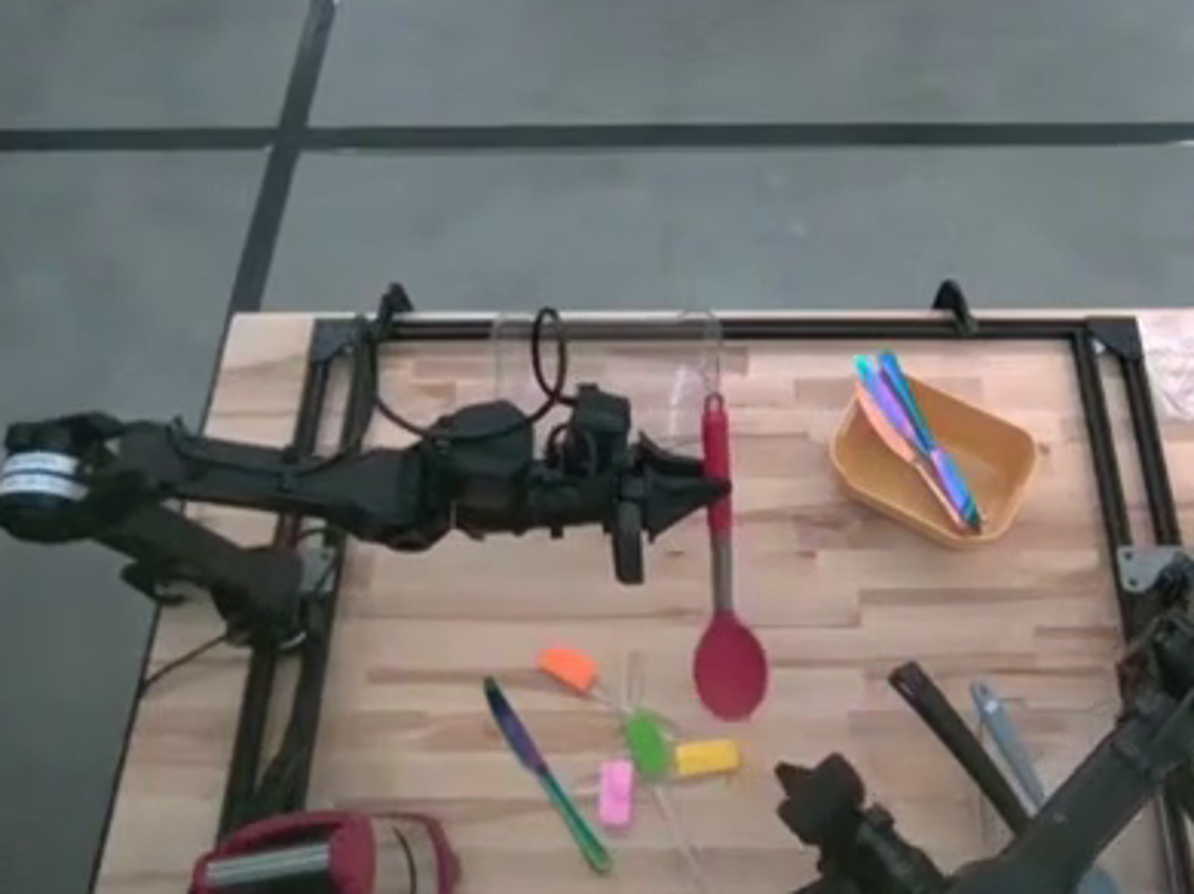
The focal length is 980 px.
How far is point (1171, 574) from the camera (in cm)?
92.0
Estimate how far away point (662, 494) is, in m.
0.768
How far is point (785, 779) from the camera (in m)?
0.768
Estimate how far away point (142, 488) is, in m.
0.668
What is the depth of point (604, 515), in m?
0.765
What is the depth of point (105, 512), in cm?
68.0
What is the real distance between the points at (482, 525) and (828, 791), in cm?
32.5
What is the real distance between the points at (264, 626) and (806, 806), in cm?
54.2
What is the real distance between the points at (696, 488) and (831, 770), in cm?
23.4
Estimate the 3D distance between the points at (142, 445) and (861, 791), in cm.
55.5
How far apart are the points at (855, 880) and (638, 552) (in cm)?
28.0
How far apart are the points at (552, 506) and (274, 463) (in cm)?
20.4
